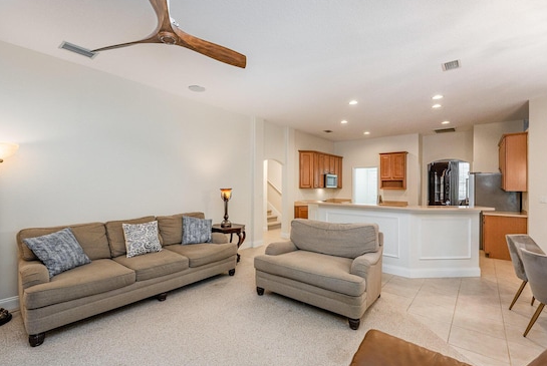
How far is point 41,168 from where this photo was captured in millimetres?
3160

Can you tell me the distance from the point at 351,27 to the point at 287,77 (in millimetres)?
1308

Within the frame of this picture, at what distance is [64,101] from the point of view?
3333 mm

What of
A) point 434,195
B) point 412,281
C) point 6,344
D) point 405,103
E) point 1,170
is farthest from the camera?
point 434,195

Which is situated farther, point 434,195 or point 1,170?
point 434,195

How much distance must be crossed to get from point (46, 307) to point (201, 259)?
161 centimetres

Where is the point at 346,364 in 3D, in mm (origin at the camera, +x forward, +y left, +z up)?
(2092, -571, -1423)

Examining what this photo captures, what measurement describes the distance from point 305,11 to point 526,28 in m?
2.09

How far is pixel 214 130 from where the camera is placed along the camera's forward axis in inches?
203

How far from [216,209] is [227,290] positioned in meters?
2.00

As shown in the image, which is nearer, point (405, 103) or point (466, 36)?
point (466, 36)

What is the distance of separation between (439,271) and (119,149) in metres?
5.09

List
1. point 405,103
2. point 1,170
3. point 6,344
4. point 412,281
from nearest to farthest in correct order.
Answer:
point 6,344 < point 1,170 < point 412,281 < point 405,103

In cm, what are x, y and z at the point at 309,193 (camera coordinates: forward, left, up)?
(787, -105, -30)

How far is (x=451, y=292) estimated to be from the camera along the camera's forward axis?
3.49 metres

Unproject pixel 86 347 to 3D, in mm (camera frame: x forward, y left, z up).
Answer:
(2278, 1624, -1429)

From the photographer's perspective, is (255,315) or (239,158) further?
(239,158)

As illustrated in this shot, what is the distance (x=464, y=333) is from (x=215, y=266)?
2917mm

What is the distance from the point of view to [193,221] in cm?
416

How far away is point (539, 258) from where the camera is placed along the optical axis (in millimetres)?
2398

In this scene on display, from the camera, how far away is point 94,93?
3.58 metres

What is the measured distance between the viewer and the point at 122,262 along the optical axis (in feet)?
10.4

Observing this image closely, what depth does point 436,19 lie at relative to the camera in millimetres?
2399
